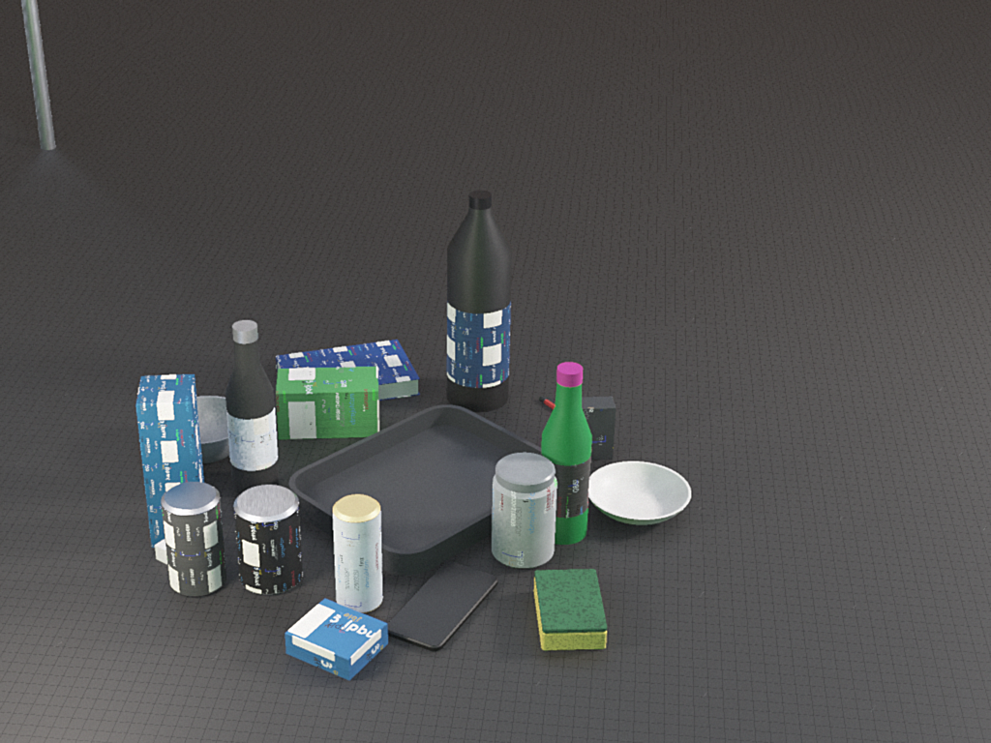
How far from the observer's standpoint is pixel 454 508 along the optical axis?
1.957 meters

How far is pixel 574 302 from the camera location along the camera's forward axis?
8.138 ft

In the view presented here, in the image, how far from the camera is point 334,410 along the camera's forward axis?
2084 millimetres

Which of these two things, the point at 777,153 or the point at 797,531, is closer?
the point at 797,531

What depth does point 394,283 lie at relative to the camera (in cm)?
252.8

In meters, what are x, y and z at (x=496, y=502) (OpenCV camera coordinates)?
(0.002, 0.154, 1.822)

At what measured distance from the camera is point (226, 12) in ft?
12.681

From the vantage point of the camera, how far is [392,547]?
1.882m

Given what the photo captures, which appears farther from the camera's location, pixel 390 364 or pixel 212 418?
pixel 390 364

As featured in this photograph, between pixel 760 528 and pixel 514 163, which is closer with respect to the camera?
pixel 760 528

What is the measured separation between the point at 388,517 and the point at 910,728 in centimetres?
67.9

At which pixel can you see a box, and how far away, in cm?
(327, 402), 207.7 cm

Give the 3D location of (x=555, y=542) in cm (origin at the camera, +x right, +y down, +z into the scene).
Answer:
(7.3, 21.0, 189.8)

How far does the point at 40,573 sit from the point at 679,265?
48.26 inches

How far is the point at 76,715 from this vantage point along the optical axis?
1.616 metres

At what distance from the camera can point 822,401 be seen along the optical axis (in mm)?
2217

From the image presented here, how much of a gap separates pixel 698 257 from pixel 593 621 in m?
1.059

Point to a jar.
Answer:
[524,510]

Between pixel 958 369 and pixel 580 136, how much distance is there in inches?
42.77
